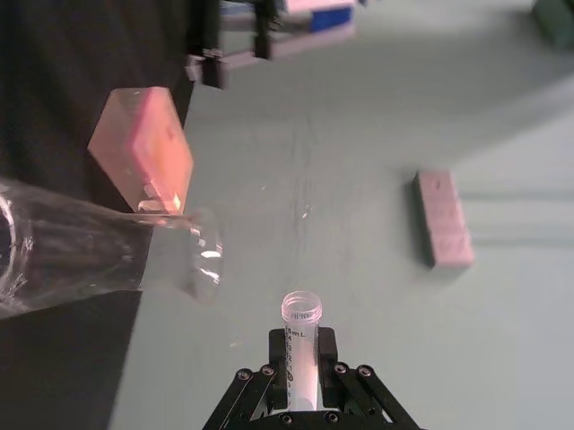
What's the camera depth reading for point 357,124, in mm? Answer: 1019 mm
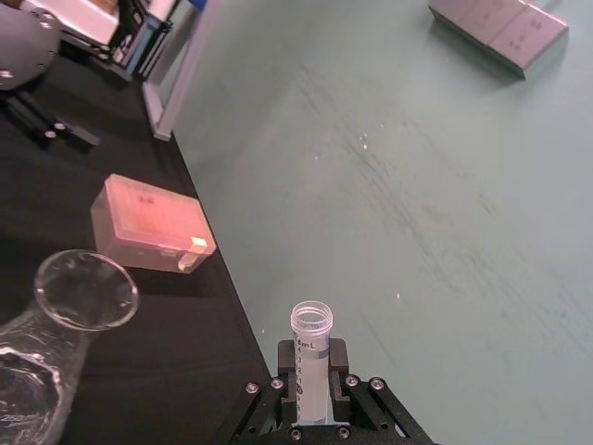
What's the camera depth reading for point 359,311, in mm? Answer: 758 mm
